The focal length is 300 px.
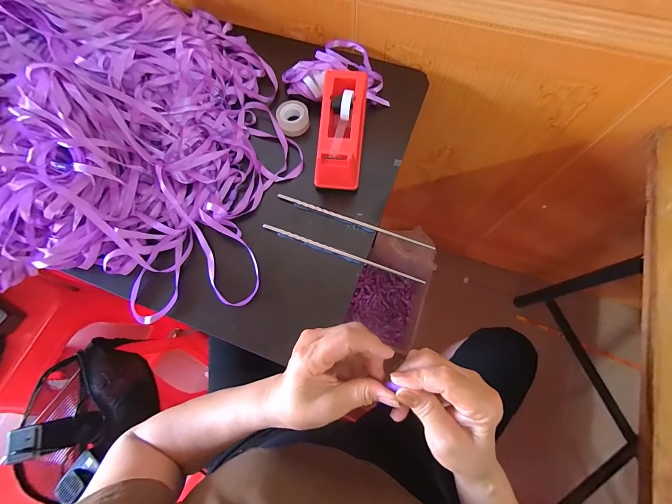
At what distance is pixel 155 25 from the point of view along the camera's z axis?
0.434m

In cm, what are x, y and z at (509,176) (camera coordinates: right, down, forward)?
(40.8, -17.6, 69.5)

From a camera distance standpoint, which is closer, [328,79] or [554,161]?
[328,79]

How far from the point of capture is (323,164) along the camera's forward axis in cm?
37.4

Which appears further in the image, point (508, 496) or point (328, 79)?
point (328, 79)

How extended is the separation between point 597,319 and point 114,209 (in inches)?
58.72

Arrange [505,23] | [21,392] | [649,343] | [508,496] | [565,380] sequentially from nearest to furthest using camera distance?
[508,496] → [649,343] → [505,23] → [21,392] → [565,380]

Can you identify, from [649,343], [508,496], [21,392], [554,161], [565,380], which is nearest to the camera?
[508,496]

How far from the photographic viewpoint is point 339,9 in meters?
0.478

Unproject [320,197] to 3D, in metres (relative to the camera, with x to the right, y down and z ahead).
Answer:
(-0.022, -0.079, 0.427)

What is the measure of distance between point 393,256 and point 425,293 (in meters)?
0.173

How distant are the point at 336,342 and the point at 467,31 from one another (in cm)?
49.0

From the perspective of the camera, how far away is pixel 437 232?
1.032m

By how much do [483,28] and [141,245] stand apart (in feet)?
1.866

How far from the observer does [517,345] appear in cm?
58.1

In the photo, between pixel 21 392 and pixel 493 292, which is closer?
pixel 21 392

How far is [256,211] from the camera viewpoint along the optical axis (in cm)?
42.6

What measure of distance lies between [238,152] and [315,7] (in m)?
0.284

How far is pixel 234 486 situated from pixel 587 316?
137.4 cm

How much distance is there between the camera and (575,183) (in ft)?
2.150

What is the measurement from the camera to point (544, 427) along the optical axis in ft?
3.630

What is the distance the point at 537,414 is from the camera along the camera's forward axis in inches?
44.33

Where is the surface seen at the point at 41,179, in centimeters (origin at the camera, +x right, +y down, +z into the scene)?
(-35.3, -8.6, 35.5)
